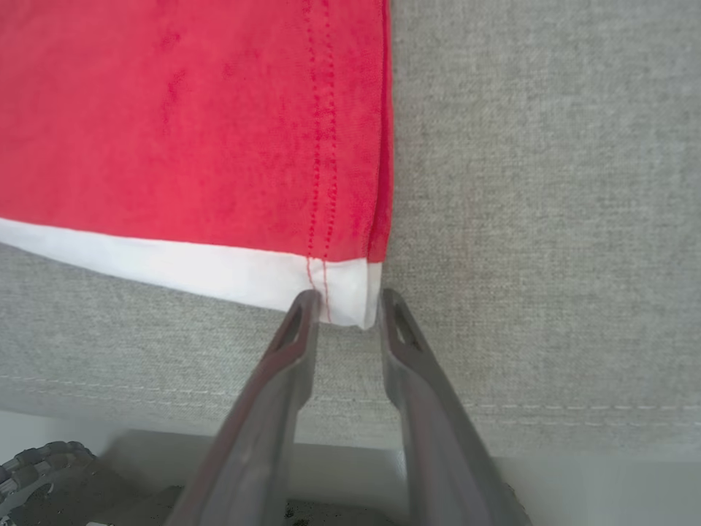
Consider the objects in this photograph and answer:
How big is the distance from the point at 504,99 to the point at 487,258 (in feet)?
0.131

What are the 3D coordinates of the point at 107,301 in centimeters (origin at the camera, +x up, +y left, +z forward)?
(-1.3, 8.2, 12.1)

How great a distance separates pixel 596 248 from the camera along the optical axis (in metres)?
0.089

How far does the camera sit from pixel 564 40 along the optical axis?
8.4 cm

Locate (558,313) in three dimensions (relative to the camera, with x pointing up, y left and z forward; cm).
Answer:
(-1.4, -5.6, 9.5)

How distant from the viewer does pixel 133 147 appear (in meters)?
0.103

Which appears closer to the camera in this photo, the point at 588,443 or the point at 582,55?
the point at 582,55

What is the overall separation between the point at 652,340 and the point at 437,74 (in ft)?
0.302

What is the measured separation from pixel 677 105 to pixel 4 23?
19.4cm

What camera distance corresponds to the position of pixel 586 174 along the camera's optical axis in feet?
0.281

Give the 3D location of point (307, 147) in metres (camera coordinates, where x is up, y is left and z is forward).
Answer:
(0.030, 0.011, 0.095)

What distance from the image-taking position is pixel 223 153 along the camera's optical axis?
0.325 feet

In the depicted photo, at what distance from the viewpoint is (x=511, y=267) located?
0.306ft

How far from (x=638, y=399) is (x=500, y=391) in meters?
0.040

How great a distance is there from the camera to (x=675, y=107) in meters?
0.080

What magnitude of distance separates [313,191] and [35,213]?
90 mm

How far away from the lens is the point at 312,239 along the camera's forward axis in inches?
3.86

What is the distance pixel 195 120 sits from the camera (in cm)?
9.8

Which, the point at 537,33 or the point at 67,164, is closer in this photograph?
the point at 537,33

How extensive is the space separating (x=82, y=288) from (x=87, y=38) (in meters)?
0.078
